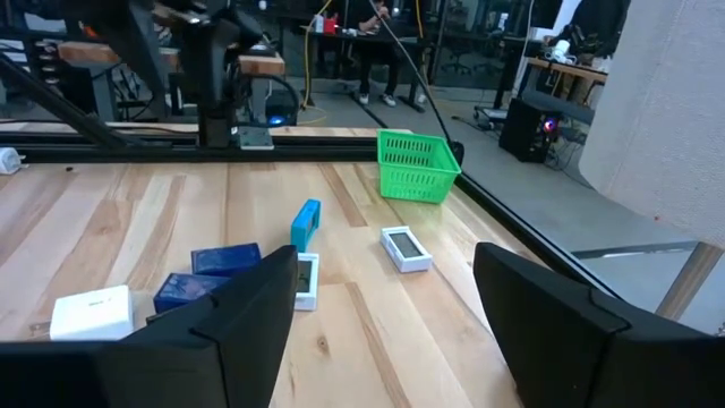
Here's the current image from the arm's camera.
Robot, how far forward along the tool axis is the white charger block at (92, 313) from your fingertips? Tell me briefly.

4.6 inches from the fingertips.

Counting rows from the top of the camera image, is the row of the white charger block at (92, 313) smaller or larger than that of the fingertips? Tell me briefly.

The row number is larger for the white charger block at (92, 313).

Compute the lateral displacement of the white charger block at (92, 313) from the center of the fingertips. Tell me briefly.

That's 7.8 inches left.

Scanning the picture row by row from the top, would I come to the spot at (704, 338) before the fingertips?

No.

